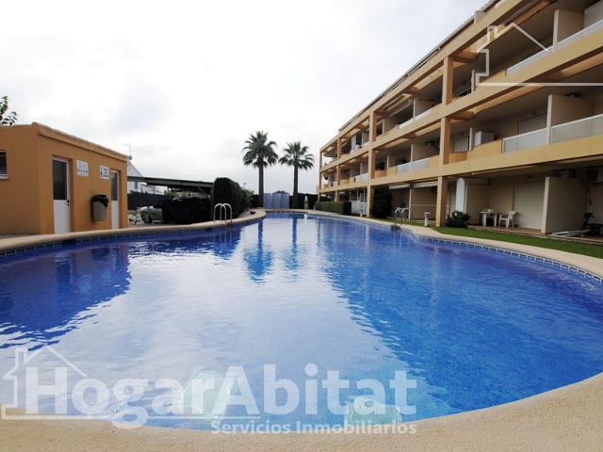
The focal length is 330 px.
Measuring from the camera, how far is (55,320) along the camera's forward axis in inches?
181

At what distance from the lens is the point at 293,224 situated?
75.5 feet

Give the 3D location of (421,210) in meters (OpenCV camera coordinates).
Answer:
(9.61, -1.25, 25.95)

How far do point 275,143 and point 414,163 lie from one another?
1147 inches

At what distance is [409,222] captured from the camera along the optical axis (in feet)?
70.3

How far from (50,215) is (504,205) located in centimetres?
2120

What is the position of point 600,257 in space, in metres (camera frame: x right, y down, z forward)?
(7.70, 0.81, 8.27)

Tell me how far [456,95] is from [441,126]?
5.12 m

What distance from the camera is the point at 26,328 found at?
4320mm

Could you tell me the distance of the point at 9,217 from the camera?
35.1 feet

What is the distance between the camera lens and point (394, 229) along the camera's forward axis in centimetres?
1797

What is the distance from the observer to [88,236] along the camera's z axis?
11.4 m

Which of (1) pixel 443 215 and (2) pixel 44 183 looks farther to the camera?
(1) pixel 443 215

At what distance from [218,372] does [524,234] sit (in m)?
14.9

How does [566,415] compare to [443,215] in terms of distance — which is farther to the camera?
[443,215]

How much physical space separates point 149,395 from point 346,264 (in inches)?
256

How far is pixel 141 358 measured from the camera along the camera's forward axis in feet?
11.8

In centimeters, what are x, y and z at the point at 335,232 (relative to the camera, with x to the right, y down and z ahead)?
(190, 33, 1782)

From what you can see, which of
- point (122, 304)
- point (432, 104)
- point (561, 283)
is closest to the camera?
point (122, 304)

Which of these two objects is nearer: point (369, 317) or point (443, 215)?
point (369, 317)

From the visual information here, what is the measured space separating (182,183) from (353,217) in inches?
543

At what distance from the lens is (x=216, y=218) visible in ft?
69.4

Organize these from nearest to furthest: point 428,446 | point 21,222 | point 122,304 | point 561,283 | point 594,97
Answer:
1. point 428,446
2. point 122,304
3. point 561,283
4. point 21,222
5. point 594,97
